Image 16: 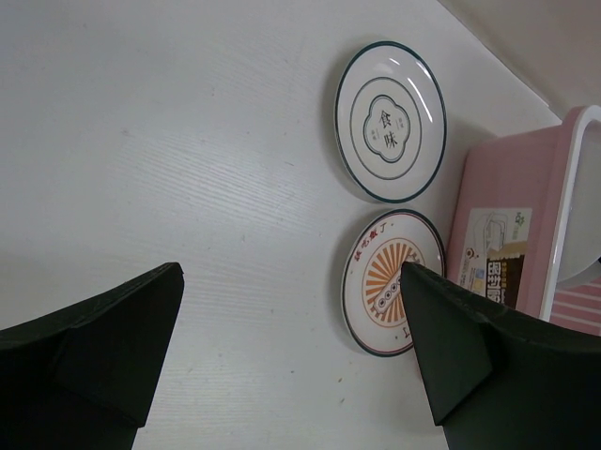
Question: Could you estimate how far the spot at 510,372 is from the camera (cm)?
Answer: 7.1

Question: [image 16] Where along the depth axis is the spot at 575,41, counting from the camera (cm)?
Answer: 50.1

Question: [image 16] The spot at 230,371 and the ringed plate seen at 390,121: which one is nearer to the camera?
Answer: spot at 230,371

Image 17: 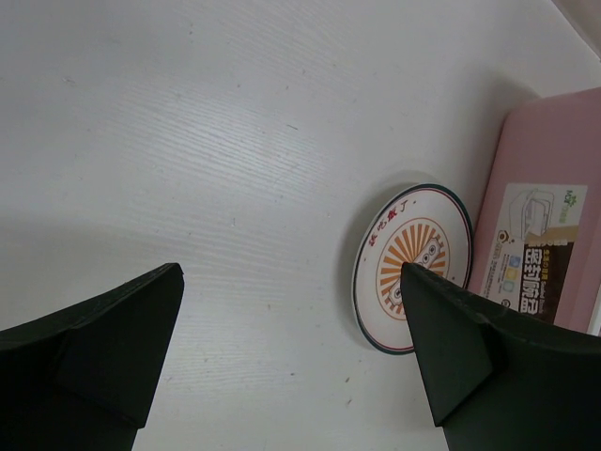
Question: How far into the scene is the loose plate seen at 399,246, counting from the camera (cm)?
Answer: 37.1

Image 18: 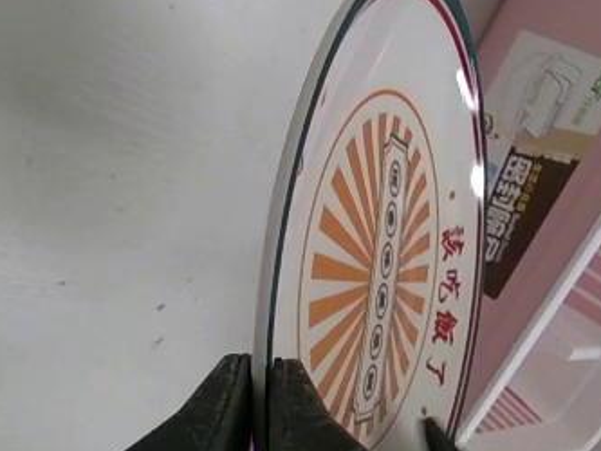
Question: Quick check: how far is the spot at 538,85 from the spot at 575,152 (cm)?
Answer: 5.0

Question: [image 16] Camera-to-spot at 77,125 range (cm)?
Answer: 26.2

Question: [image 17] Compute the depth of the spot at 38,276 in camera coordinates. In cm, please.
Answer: 21.5

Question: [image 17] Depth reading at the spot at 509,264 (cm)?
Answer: 39.1

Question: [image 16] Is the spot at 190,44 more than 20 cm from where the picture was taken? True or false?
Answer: true

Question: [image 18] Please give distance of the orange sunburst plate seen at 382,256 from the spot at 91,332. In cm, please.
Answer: 23.4

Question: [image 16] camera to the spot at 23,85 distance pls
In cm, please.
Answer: 24.5

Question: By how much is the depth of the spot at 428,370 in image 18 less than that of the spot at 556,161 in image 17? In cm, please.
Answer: 12.9

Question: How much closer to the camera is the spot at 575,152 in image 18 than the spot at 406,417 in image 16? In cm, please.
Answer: 8.8

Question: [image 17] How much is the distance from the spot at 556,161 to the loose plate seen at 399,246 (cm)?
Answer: 18.1

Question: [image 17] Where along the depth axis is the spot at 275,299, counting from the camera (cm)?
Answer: 30.8

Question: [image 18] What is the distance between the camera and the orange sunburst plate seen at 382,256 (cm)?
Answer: 20.8

